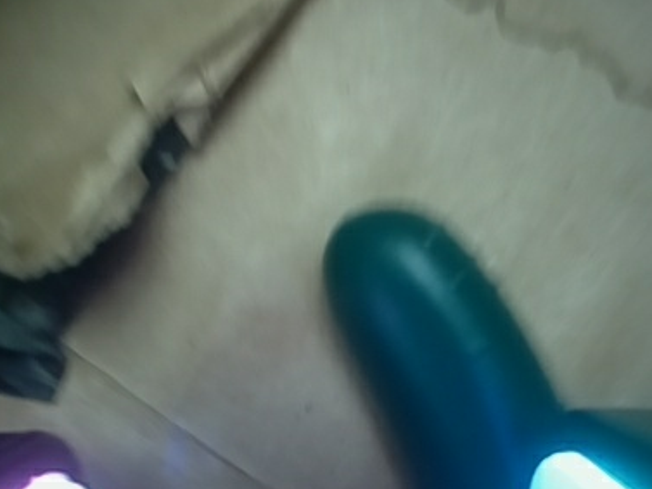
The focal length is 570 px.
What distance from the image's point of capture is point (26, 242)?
89mm

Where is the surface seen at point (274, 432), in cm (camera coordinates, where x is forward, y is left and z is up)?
(9.4, 0.9, -3.1)

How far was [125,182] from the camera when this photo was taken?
9.1 cm

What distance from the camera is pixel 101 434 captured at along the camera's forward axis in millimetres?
93

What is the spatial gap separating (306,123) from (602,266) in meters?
0.05

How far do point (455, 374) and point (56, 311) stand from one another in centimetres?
6.6

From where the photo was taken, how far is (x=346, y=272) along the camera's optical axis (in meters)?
0.09

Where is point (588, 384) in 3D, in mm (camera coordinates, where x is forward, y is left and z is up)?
(93, -43, -23)

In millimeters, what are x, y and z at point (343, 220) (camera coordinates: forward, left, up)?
(96, -3, 4)

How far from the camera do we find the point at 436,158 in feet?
0.32

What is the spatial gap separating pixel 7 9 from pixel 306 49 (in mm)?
55

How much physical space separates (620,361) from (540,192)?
0.03 metres

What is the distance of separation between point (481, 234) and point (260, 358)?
0.04 m

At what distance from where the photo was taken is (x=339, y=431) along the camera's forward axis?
0.307ft

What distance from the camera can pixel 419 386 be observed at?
0.279ft

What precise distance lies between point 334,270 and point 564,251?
0.04 m

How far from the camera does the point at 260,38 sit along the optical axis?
0.10 metres

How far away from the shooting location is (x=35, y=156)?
9.3 centimetres
